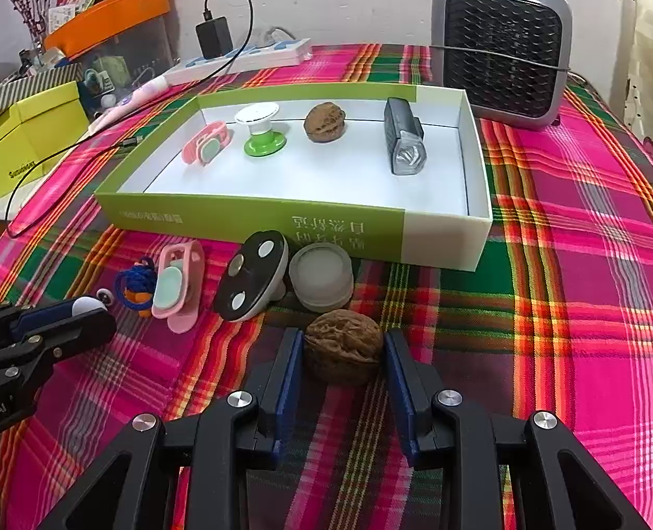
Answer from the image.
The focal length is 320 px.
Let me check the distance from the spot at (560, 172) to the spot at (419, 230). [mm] About 154 millimetres
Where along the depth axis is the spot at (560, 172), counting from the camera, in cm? About 18.5 centimetres
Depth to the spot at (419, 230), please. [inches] About 5.2 inches
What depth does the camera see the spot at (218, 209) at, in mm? About 153 millimetres
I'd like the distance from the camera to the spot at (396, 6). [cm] About 41.4 centimetres
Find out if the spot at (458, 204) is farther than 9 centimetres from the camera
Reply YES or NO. YES
